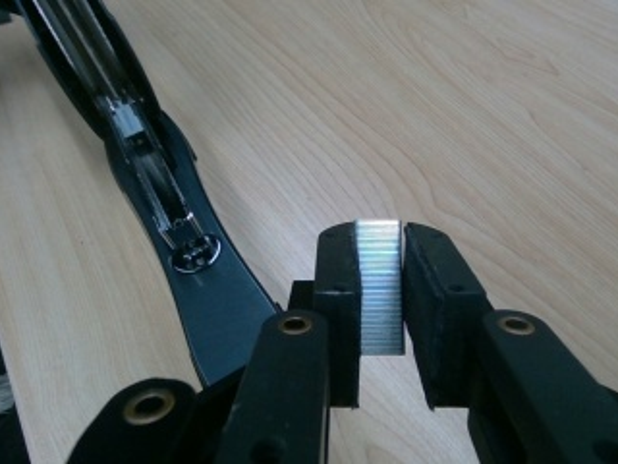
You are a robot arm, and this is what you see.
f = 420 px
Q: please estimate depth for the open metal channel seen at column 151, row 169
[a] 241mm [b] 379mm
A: a
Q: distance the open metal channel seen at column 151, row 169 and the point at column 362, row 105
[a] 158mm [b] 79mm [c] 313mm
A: a
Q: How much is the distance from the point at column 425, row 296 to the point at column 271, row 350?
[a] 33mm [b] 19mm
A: a
